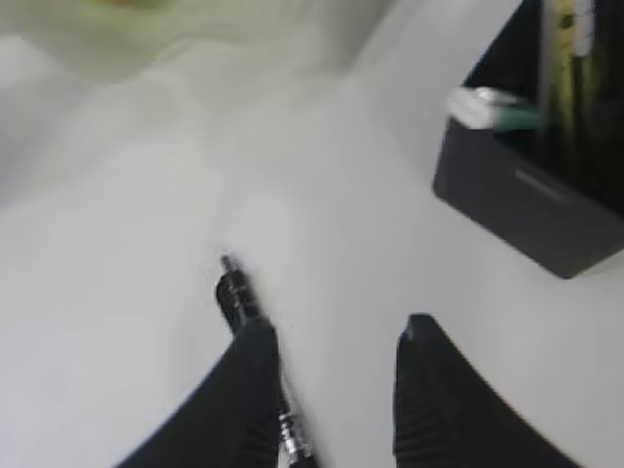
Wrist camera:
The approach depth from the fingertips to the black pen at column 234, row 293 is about 0.163m.
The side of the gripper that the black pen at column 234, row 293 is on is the left.
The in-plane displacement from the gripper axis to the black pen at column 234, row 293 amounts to 0.041m left and 0.095m down.
